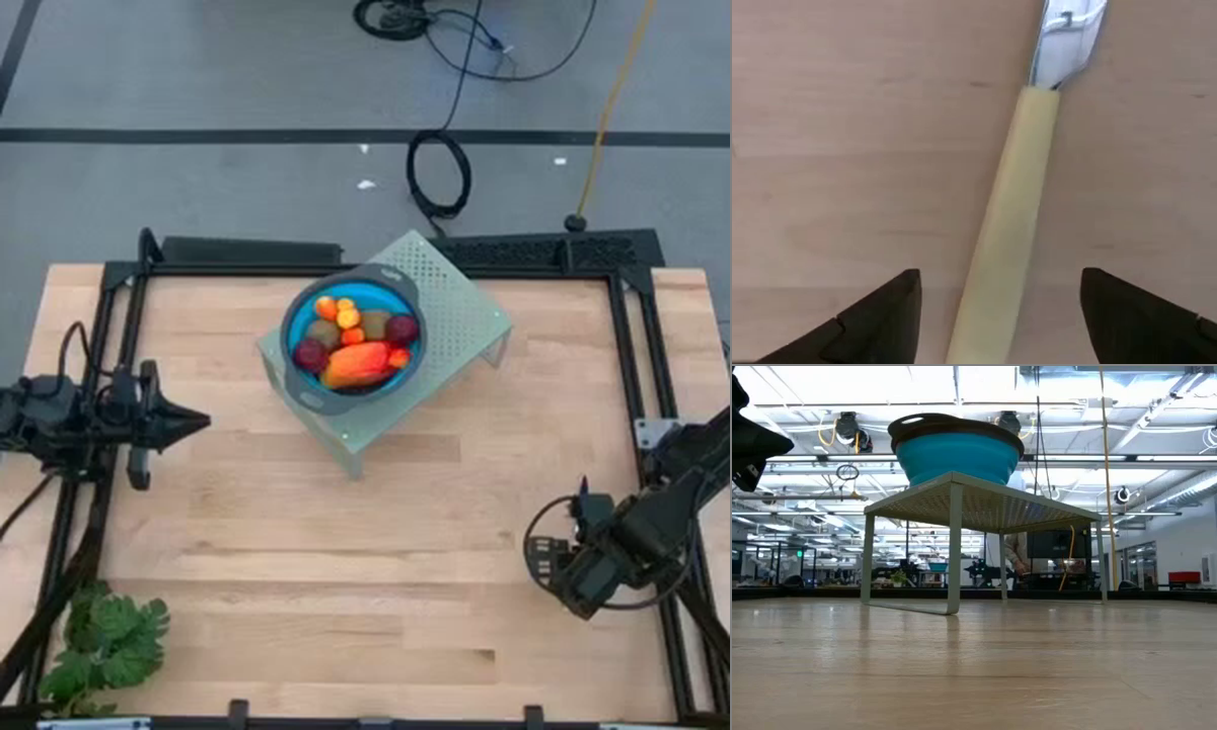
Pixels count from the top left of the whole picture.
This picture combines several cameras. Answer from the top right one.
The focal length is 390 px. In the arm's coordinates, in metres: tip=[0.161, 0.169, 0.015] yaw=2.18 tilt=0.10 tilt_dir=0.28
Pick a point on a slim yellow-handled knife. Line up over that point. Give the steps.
Slim yellow-handled knife: at (999, 245)
Spot straight below the gripper: (996, 245)
Gap right in the image ≈ 0.001 m
Gap up in the image ≈ 0.000 m
Image right, in the arm's axes = (cos(yaw), sin(yaw)) = (cos(2.18), sin(2.18)) = (-0.572, 0.820)
Image up, in the arm's axes = (-sin(yaw), cos(yaw)) = (-0.820, -0.572)
Move = gap right × image right + gap up × image up = 0.001 × (-0.572, 0.820) + 0.000 × (-0.820, -0.572) = (-0.001, 0.001) m
Goal = tip + move = (0.161, 0.169) + (-0.001, 0.001) = (0.160, 0.170) m
Length of the move = √((-0.001)² + 0.001²) = 0.001 m
Lined up to begin with (within 0.02 m)? 0.001 < 0.02, so yes
